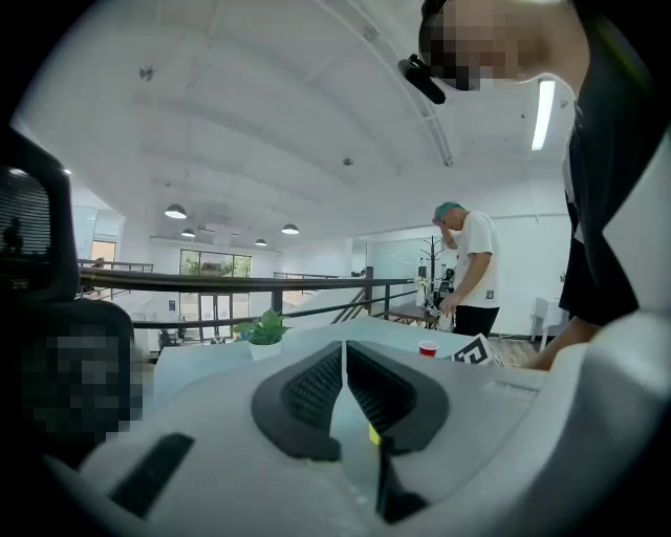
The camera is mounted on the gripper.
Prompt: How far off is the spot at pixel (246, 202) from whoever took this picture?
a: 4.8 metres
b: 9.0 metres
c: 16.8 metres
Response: a

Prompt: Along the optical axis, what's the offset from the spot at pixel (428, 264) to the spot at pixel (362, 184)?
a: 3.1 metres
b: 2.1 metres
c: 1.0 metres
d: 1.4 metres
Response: c

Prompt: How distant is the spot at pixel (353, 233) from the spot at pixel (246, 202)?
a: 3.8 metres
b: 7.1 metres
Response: a

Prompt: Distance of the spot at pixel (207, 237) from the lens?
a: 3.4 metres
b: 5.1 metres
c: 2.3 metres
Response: b

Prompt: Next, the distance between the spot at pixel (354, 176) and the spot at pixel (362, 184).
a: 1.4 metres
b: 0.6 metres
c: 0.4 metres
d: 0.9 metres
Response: c

